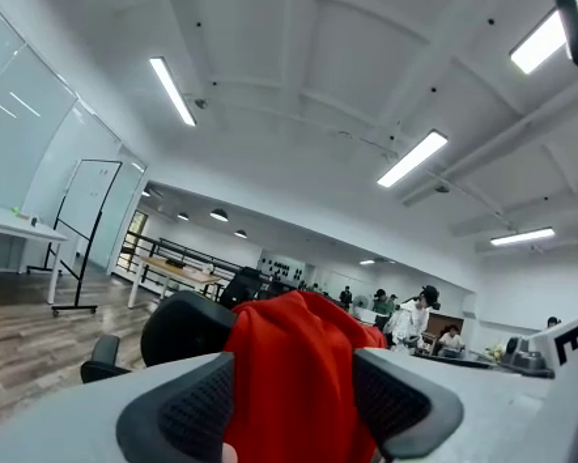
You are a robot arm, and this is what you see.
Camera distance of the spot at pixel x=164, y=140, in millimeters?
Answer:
3892 millimeters
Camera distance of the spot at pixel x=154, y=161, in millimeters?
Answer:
3867 millimeters
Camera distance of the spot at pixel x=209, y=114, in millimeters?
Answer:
3566 millimeters
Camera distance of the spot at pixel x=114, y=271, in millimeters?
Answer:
3823 millimeters
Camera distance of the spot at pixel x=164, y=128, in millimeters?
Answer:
3725 millimeters
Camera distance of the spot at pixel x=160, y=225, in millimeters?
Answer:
6199 millimeters
